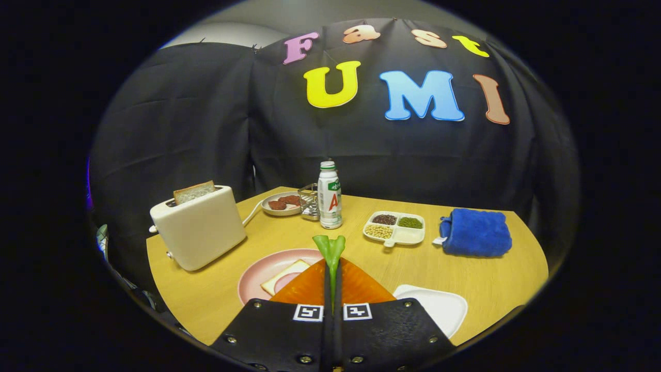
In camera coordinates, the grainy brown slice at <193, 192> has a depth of 286 mm.
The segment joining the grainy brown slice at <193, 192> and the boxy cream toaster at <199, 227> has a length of 96 mm.
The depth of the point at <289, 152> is 896 mm.
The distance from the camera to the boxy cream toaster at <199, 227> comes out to 261 mm.
